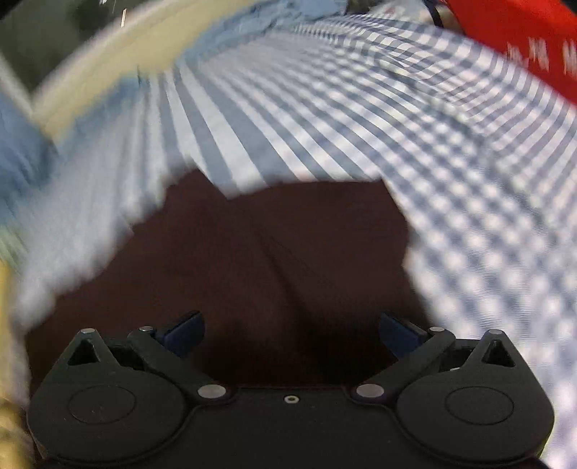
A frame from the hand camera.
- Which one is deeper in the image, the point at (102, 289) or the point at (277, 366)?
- the point at (102, 289)
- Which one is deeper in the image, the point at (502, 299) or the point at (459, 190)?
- the point at (459, 190)
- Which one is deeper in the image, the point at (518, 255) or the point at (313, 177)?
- the point at (313, 177)
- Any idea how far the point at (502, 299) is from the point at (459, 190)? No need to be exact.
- 11 cm
